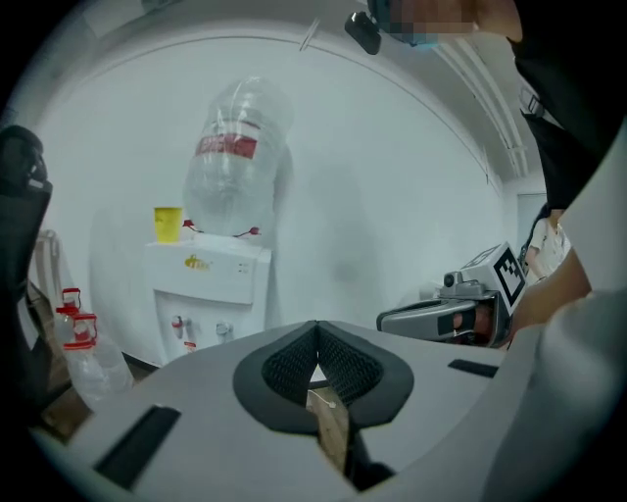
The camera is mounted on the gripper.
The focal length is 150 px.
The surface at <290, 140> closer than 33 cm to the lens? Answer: no
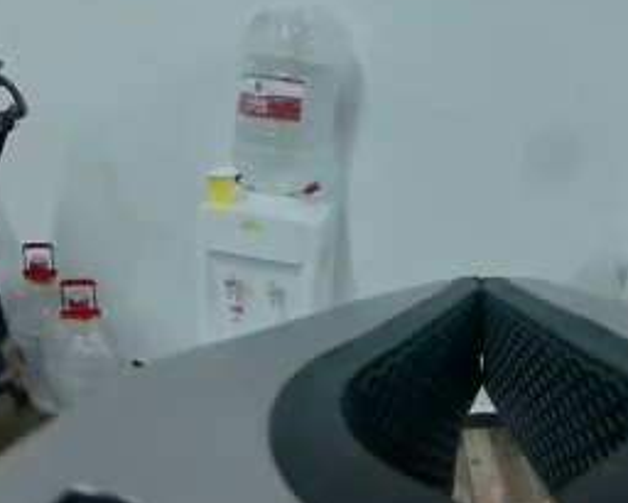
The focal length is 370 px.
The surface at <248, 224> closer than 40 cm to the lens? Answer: no
